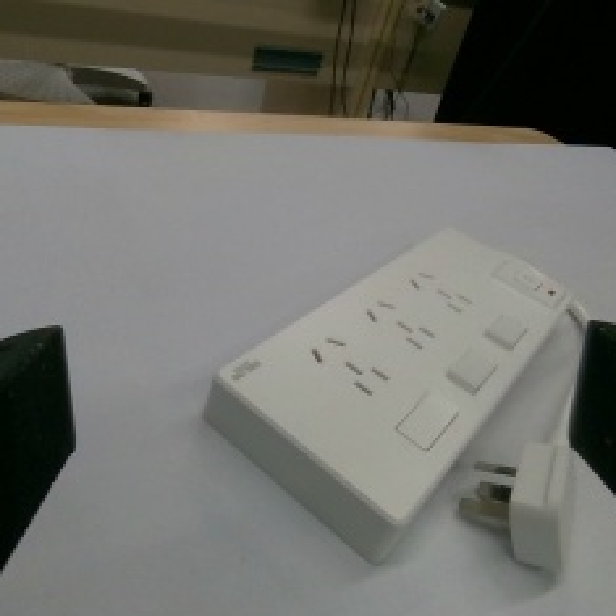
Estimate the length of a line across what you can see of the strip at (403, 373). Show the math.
Physical span ≈ 8.3 cm
Opposite edges: (323, 307), (475, 433)
Span in pixels = √((475 − 323)² + (433 − 307)²) = 197 px
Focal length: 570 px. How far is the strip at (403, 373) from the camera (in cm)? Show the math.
Depth = focal length × physical span / span in pixels = 570 × 8.3 / 197 = 24.0 cm
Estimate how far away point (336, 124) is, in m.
0.572
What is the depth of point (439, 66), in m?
1.702
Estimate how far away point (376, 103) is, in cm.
177.4
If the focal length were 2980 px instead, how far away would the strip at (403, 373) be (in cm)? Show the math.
Depth = focal length × physical span / span in pixels = 2980 × 8.3 / 197 = 125.6 cm
